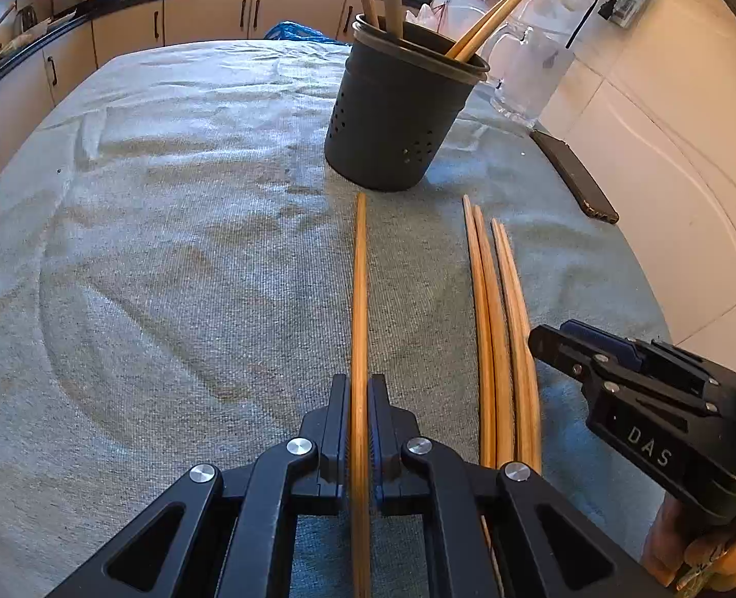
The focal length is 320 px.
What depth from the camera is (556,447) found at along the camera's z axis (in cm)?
13.9

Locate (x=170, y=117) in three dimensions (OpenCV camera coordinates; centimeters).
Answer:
(-16.3, -15.3, 19.2)

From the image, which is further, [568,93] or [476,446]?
[568,93]

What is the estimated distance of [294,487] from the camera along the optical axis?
2.55 inches

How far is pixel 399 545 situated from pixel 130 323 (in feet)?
0.500

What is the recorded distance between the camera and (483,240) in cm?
19.5

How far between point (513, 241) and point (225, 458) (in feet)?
0.733

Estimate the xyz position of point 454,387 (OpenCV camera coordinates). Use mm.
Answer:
(41, 42, 143)

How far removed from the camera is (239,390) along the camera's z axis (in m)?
0.117

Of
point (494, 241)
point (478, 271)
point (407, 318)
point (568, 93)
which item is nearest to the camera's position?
point (407, 318)

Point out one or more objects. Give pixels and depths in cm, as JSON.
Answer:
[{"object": "dark utensil holder", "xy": [392, 114], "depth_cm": 14.9}, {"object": "grey cloth", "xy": [157, 269], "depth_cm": 13.1}]

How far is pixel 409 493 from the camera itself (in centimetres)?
6.4

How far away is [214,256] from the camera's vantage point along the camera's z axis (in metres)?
0.143

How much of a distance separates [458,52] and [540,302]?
173mm

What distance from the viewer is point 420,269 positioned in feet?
0.571

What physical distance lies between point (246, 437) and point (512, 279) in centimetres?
17.3

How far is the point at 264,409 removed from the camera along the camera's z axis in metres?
0.116

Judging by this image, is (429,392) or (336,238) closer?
(429,392)
